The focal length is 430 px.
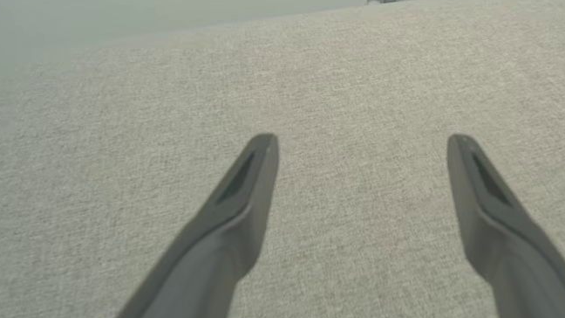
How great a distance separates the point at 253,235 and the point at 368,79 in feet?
0.680

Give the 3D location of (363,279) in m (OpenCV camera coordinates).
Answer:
(0.033, 0.048, 0.173)

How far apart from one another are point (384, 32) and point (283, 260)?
0.221 m

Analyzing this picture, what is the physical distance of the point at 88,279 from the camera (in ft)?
0.631

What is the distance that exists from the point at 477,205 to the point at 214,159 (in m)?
0.172

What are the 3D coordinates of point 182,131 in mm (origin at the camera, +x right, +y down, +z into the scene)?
(-56, -16, 257)

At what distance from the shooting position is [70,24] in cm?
64.9

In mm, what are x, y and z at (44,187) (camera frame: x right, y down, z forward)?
(-120, 14, 237)

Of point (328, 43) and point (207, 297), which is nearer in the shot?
point (207, 297)

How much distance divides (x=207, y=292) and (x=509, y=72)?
0.866ft

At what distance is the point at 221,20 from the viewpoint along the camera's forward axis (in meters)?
0.680

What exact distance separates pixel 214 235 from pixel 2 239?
0.591 ft

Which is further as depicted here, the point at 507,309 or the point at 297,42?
the point at 297,42

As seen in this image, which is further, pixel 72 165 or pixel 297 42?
pixel 297 42

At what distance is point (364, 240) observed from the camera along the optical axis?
0.186m

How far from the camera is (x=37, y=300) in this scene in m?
0.189

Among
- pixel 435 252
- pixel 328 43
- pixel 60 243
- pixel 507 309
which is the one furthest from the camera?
pixel 328 43

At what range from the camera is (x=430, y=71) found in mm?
274

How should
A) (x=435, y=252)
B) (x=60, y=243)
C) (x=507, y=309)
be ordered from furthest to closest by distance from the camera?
(x=60, y=243), (x=435, y=252), (x=507, y=309)

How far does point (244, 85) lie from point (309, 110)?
55 mm

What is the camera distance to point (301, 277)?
17.8 cm

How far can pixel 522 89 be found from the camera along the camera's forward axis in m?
0.247

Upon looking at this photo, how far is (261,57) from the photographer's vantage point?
0.318 meters
